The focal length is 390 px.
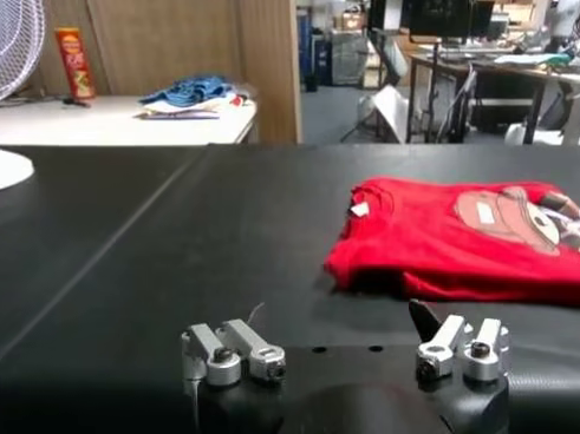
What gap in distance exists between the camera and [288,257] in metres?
0.411

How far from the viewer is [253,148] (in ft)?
2.502

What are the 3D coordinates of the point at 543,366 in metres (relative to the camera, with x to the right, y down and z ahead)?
(0.181, 0.107, 0.259)

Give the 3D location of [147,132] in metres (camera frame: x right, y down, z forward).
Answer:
(-0.324, -0.192, 0.915)

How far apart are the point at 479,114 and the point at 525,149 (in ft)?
11.895

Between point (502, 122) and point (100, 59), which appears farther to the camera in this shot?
point (502, 122)

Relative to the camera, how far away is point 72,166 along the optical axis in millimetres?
697

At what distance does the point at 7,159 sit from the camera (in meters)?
0.685

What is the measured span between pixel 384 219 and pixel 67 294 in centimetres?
31.2

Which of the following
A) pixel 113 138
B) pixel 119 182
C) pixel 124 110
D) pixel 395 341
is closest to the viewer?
pixel 395 341

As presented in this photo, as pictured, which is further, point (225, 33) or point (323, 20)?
point (323, 20)

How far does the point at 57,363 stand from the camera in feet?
0.978

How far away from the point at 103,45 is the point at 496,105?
366.2 centimetres

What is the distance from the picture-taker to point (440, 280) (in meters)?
0.332

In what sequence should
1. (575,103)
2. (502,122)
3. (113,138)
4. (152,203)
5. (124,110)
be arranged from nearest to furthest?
(152,203)
(113,138)
(124,110)
(575,103)
(502,122)

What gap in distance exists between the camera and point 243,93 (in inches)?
46.88

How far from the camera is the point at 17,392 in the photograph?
0.936 feet

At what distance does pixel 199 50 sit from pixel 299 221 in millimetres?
1218

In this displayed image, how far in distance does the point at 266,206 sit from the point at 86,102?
1.011m

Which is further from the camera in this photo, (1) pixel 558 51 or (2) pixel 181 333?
(1) pixel 558 51

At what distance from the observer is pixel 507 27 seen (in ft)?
16.733

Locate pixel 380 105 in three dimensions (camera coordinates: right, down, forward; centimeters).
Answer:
(77.9, -95.1, 325.4)

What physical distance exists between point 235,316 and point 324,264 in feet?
0.357
